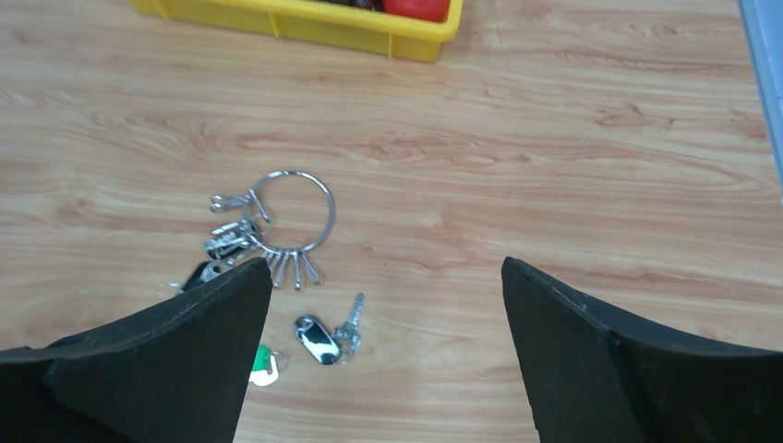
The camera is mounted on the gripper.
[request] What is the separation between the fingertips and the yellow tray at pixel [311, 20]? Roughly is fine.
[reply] around 13 inches
